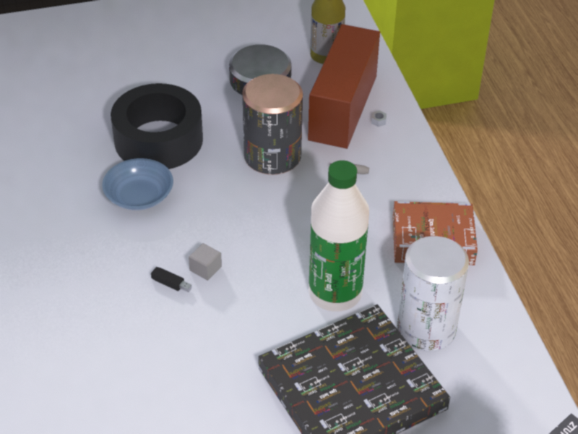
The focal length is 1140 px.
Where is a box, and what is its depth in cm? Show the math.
Position in the image: (353, 378)
Endpoints: (287, 412), (417, 355)
Span in pixels = √((417 − 287)² + (412 − 355)²) = 142 px
Actual span ≈ 15.3 cm
Depth = focal length × actual span ÷ span in pixels = 1140 × 15.3 ÷ 142 = 122.8 cm
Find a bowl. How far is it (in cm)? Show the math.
Position in the image: (137, 184)
Endpoints: (102, 184), (173, 184)
Span in pixels = 173 − 102 = 71 px
Actual span ≈ 8.6 cm
Depth = focal length × actual span ÷ span in pixels = 1140 × 8.6 ÷ 71 = 138.1 cm
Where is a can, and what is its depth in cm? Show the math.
Position in the image: (272, 124)
Endpoints: (272, 74), (272, 174)
Span in pixels = 174 − 74 = 100 px
Actual span ≈ 12.6 cm
Depth = focal length × actual span ÷ span in pixels = 1140 × 12.6 ÷ 100 = 143.6 cm
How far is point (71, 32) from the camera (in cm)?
165.4
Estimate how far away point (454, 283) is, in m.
1.181
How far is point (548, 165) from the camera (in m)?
2.630
